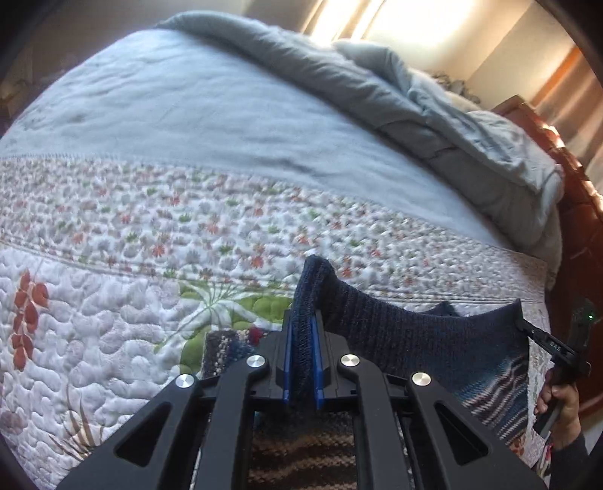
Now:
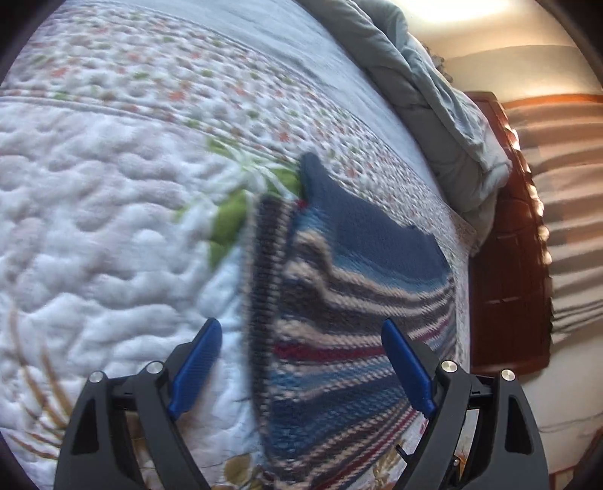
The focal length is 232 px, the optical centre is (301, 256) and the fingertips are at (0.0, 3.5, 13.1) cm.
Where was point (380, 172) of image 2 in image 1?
[394, 255]
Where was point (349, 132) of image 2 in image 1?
[348, 223]
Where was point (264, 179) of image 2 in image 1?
[229, 312]
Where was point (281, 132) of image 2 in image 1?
[254, 257]
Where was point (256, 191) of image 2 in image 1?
[220, 324]
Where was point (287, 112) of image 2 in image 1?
[265, 231]
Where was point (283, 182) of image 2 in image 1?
[253, 309]
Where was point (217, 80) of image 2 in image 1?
[192, 224]
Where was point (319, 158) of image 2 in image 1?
[300, 272]
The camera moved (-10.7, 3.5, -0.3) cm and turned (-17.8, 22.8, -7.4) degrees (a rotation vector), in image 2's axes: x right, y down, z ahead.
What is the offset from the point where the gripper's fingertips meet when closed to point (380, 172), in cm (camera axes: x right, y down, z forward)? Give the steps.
Match in image 1: (394, 255)
Lens distortion: small
Without the rotation = (394, 255) rotated by (17.8, -22.8, 7.4) degrees = (303, 189)
Shift in x = 303 - 380 = -77 px
Pixels from centre = 303 - 301 = 2 px
Depth = (focal length * move right - pixels from centre * move ahead) / shift = (232 * (-10.7) - 2 * (-0.3)) / (-77) = (-2482.4 - (-0.6)) / (-77) = -2481.8 / (-77) = 32.2 cm
Right of the camera ≈ 12.1 cm
Down from the camera ≈ -12.8 cm
From the fingertips = (right, down, depth) - fingertips = (12.1, -12.8, 32.2) - (0.0, 3.5, 13.1) = (12.1, -16.3, 19.1) cm
Between the fingers? no
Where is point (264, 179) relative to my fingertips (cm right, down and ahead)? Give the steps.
Match in image 1: (229, 312)
Lens distortion: small
Without the rotation = (229, 312) rotated by (17.8, -22.8, 7.4) degrees = (105, 224)
Shift in x = 105 - 264 = -159 px
Pixels from centre = 105 - 301 = -196 px
Depth = (focal length * move right - pixels from centre * move ahead) / shift = (232 * (-10.7) - (-196) * (-0.3)) / (-159) = (-2482.4 - 58.8) / (-159) = -2541.2 / (-159) = 16.0 cm
Right of the camera ≈ -2.6 cm
Down from the camera ≈ -5.6 cm
From the fingertips = (right, down, depth) - fingertips = (-2.6, -5.6, 16.0) - (0.0, 3.5, 13.1) = (-2.6, -9.1, 2.9) cm
Between the fingers? no
